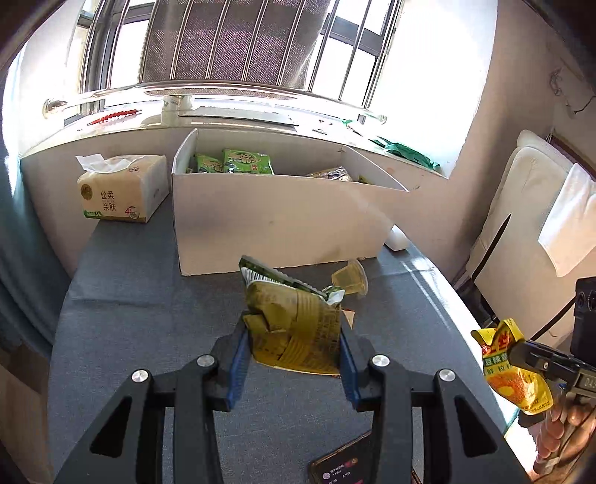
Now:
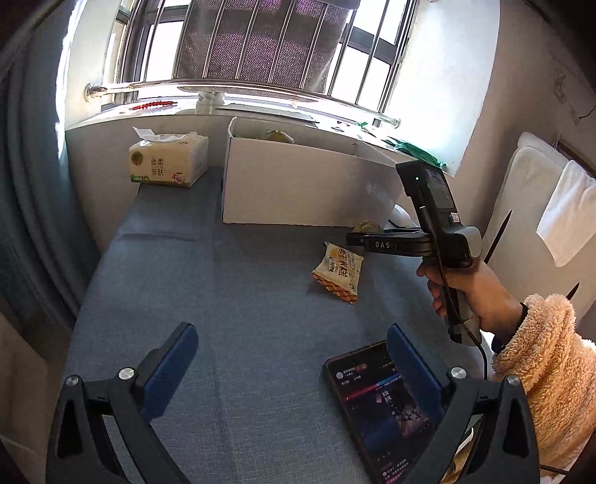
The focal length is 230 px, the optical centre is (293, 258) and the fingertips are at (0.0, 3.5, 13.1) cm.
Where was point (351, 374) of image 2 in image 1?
[339, 472]
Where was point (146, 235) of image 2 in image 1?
[96, 301]
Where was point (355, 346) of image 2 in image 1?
[344, 437]
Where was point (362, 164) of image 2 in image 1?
[341, 187]
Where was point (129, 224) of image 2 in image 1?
[79, 284]
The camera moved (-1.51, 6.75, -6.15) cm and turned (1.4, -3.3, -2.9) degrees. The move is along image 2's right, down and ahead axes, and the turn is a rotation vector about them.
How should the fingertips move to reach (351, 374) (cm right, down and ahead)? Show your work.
Same point in image 1: (339, 472)
Lens distortion: too large to triangulate
Estimated depth: about 16.7 cm
Right of the camera: about 4.7 cm
Down from the camera: about 9.5 cm
Offset = (right, down, depth) - fingertips = (4.7, 9.5, 16.7) - (0.0, 3.5, 13.1) = (4.7, 6.0, 3.6) cm
Would the fingertips close on that exact spot? no
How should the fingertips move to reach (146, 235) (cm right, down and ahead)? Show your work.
Same point in image 1: (96, 301)
Lens distortion: too large to triangulate
Estimated depth: about 24.8 cm
Right of the camera: about -18.7 cm
Down from the camera: about -2.9 cm
Offset = (right, down, depth) - fingertips = (-18.7, -2.9, 24.8) - (0.0, 3.5, 13.1) = (-18.7, -6.4, 11.7) cm
Would the fingertips close on that exact spot? no
